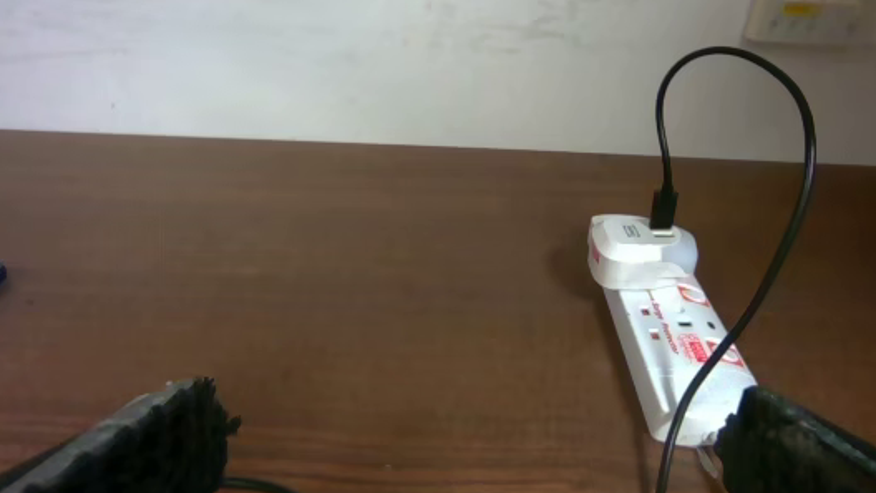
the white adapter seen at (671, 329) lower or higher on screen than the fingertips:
higher
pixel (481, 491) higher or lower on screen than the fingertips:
lower
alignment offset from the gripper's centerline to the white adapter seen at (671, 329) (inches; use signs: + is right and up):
(+4.6, -5.2)
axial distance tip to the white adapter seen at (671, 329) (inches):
7.8
